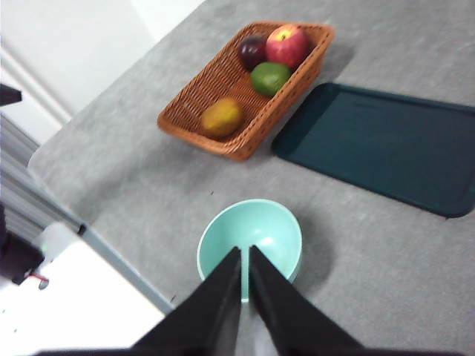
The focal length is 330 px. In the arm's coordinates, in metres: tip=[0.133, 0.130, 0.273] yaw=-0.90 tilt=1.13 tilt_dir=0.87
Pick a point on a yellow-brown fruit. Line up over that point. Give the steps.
Yellow-brown fruit: pixel (220, 116)
Where the gripper would land: below the image
Offset right in the image ≈ -0.117 m
Offset up in the image ≈ 0.357 m
Image right, in the arm's axes = (cos(yaw), sin(yaw)) = (cos(-0.90), sin(-0.90)) = (0.622, -0.783)
Image up, in the arm's axes = (-sin(yaw), cos(yaw)) = (0.783, 0.622)
Move = offset right * image right + offset up * image up = -0.117 * (0.622, -0.783) + 0.357 * (0.783, 0.622) = (0.207, 0.314) m
New position = tip + move = (0.133, 0.130) + (0.207, 0.314) = (0.340, 0.444) m
Distance to move = sqrt(0.207^2 + 0.314^2) = 0.376 m
Already lined up (within 0.02 m)? 0.376 >= 0.02, so no
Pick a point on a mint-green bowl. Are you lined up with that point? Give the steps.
Mint-green bowl: pixel (261, 223)
Where the gripper would land: below the image
Offset right in the image ≈ -0.067 m
Offset up in the image ≈ 0.171 m
Image right, in the arm's axes = (cos(yaw), sin(yaw)) = (cos(-0.90), sin(-0.90)) = (0.622, -0.783)
Image up, in the arm's axes = (-sin(yaw), cos(yaw)) = (0.783, 0.622)
Move = offset right * image right + offset up * image up = -0.067 * (0.622, -0.783) + 0.171 * (0.783, 0.622) = (0.092, 0.159) m
New position = tip + move = (0.133, 0.130) + (0.092, 0.159) = (0.225, 0.289) m
Distance to move = sqrt(0.092^2 + 0.159^2) = 0.184 m
Lined up (within 0.02 m)? 0.184 >= 0.02, so no
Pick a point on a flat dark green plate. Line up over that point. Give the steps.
Flat dark green plate: pixel (379, 144)
Where the gripper would land: below the image
Offset right in the image ≈ 0.094 m
Offset up in the image ≈ 0.270 m
Image right, in the arm's axes = (cos(yaw), sin(yaw)) = (cos(-0.90), sin(-0.90)) = (0.622, -0.783)
Image up, in the arm's axes = (-sin(yaw), cos(yaw)) = (0.783, 0.622)
Move = offset right * image right + offset up * image up = 0.094 * (0.622, -0.783) + 0.270 * (0.783, 0.622) = (0.270, 0.094) m
New position = tip + move = (0.133, 0.130) + (0.270, 0.094) = (0.403, 0.224) m
Distance to move = sqrt(0.270^2 + 0.094^2) = 0.286 m
Already lined up (within 0.02 m)? 0.286 >= 0.02, so no
